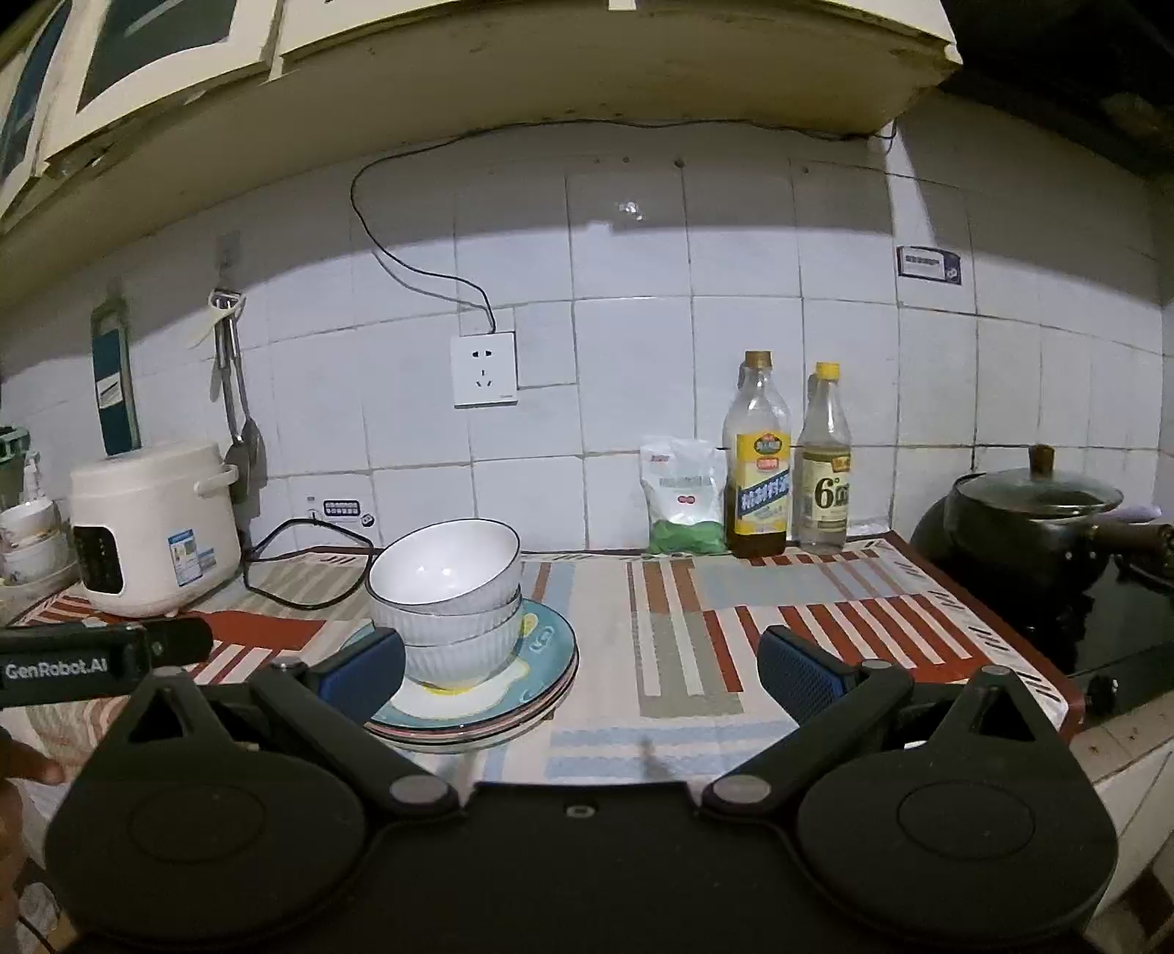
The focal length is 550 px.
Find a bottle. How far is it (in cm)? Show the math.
Pixel: (756, 435)
Opposite edges: (727, 454), (790, 453)
Size in pixels = sqrt((790 - 727)**2 + (454 - 453)**2) = 63 px
Actual size ~ 7.9 cm
Distance from the camera = focal length * actual size / size in pixels = 550 * 7.9 / 63 = 69.0 cm
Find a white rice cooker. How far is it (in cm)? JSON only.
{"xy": [156, 541], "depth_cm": 52.5}
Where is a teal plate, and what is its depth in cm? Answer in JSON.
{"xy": [544, 650], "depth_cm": 44.1}
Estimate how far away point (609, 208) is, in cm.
62.3
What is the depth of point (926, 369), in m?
0.655
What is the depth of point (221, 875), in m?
0.036
